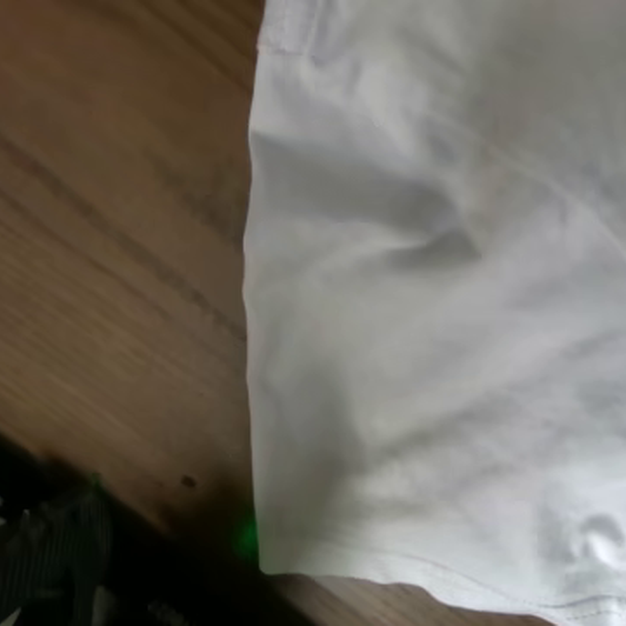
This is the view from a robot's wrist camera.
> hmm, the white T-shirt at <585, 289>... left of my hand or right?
right
